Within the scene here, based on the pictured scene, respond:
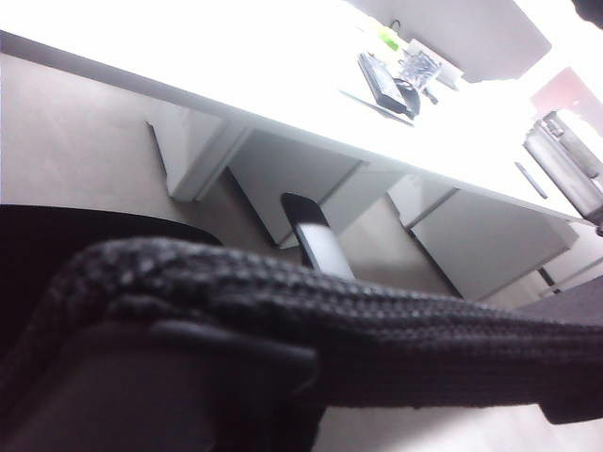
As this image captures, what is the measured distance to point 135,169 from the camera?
1626mm

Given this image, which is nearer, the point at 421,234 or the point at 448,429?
the point at 448,429

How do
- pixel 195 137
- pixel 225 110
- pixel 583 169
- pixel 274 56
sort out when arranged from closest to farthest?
pixel 225 110
pixel 274 56
pixel 195 137
pixel 583 169

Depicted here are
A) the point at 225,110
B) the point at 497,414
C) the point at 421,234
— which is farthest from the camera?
the point at 421,234

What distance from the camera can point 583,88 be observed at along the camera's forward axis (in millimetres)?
2551

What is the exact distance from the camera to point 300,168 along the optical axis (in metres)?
1.69

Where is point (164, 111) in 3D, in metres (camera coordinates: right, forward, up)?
(-0.595, 1.761, 0.474)

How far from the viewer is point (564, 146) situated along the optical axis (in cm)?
204.1

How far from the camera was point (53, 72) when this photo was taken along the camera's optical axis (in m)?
1.67

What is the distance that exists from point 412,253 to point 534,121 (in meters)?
1.05

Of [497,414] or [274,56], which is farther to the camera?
[497,414]

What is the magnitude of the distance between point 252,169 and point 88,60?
1402mm

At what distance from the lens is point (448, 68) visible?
6.208 ft

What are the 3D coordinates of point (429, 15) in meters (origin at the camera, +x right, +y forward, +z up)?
(0.458, 1.649, 0.812)

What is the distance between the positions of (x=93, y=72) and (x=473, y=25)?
1744 millimetres

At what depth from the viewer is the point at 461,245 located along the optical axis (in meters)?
2.79

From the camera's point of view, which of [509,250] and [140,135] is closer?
[140,135]

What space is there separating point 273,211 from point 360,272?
698 mm

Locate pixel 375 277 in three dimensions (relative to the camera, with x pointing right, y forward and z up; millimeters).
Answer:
(359, 2326, -274)

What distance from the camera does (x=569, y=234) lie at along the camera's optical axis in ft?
8.40

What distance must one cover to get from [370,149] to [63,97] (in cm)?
136.6

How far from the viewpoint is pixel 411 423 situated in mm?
1959

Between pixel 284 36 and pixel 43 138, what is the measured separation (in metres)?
1.02
